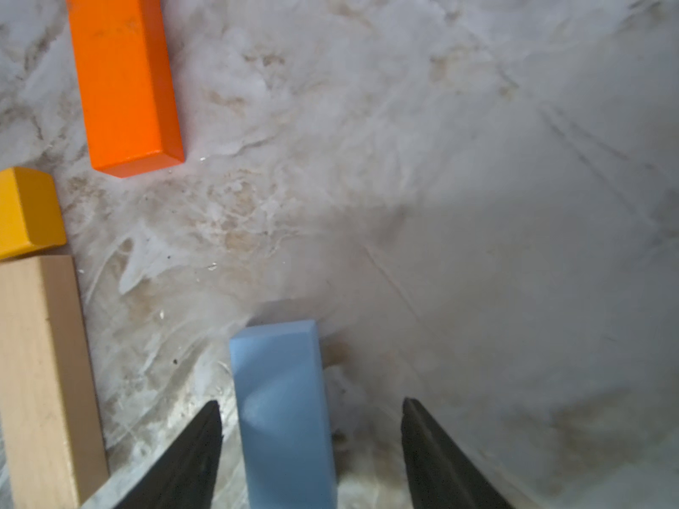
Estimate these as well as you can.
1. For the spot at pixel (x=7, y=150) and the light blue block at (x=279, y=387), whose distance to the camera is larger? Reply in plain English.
The spot at pixel (x=7, y=150) is the farther one.
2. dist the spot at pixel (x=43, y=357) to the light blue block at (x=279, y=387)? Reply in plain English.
Close to 9.2 centimeters.
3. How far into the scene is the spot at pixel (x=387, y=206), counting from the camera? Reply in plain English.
It's about 10.3 centimeters away.
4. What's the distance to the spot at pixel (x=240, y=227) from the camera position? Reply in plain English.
About 10.6 centimeters.
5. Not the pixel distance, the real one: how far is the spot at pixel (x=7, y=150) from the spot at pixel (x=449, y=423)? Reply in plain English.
Approximately 20.7 centimeters.
